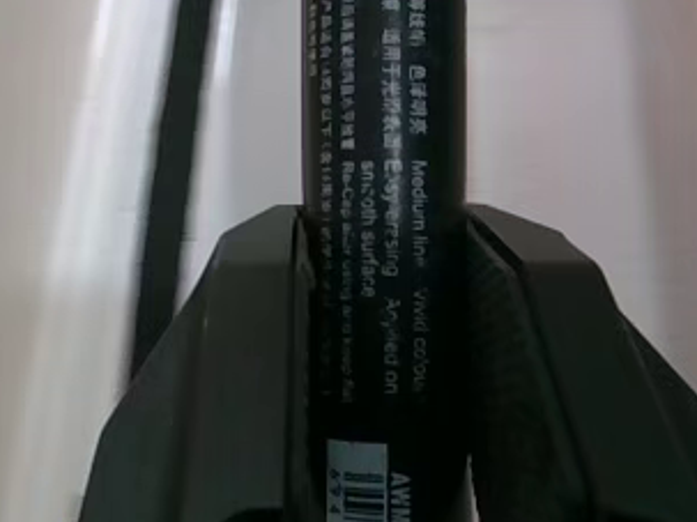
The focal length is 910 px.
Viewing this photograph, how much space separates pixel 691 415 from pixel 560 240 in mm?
22

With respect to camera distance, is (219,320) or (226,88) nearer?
(219,320)

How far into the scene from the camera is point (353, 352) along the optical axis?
0.084 m

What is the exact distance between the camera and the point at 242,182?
152 mm

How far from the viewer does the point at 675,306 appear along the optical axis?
0.127m

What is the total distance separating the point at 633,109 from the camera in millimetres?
136

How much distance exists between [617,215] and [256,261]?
0.235ft

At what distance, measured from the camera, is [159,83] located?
16.4 centimetres

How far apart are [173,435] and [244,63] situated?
0.351 ft

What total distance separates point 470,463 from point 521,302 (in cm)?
2.0

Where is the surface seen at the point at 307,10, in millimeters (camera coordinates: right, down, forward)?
(-4, -26, 90)

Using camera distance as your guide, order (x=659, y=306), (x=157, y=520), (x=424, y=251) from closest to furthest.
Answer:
(x=157, y=520) → (x=424, y=251) → (x=659, y=306)

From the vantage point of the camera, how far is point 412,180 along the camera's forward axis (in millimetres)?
85

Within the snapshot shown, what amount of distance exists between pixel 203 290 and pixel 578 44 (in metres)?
0.091

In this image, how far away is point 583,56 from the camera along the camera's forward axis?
0.467 ft

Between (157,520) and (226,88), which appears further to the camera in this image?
(226,88)

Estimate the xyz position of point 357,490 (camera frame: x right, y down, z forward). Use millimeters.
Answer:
(1, 20, 83)

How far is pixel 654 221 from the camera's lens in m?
0.131

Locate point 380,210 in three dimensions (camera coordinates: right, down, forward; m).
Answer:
(0.003, -0.005, 0.085)

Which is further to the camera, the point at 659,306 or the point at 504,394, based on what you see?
the point at 659,306

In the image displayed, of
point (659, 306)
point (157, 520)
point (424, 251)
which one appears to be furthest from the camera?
point (659, 306)

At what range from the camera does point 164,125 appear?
0.528 feet
